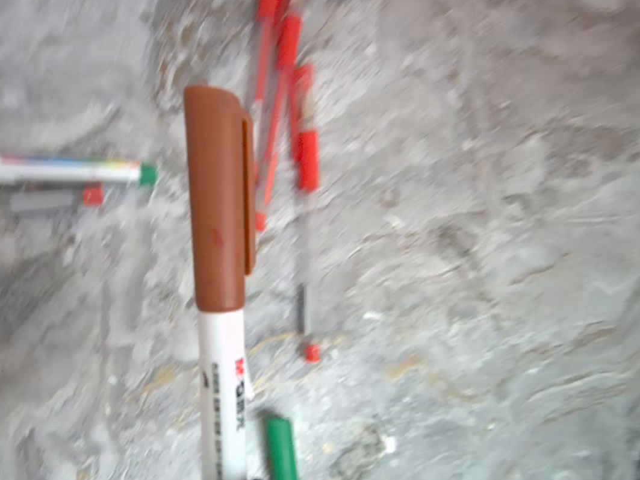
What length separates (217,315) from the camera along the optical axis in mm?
82

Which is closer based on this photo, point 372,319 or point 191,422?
point 191,422

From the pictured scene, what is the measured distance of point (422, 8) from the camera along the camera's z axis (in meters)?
0.298

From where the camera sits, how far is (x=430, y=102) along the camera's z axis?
0.288m

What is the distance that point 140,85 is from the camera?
189 millimetres

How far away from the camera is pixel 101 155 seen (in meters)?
0.174

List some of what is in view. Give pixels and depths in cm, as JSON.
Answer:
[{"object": "white marker", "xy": [221, 376], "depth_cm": 8.2}]

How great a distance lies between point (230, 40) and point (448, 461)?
0.253 meters

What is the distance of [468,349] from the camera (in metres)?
0.271

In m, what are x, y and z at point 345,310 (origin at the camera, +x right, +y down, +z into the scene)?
(0.012, 0.037, 0.230)

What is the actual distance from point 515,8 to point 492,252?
0.173 m

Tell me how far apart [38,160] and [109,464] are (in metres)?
0.126

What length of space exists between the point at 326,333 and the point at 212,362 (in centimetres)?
14.3

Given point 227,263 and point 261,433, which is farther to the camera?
point 261,433

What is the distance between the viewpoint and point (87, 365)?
0.155 meters

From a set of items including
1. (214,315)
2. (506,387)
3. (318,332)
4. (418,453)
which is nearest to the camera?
(214,315)

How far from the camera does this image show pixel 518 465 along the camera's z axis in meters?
0.278

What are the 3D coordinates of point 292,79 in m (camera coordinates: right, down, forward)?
(-0.017, -0.081, 0.229)
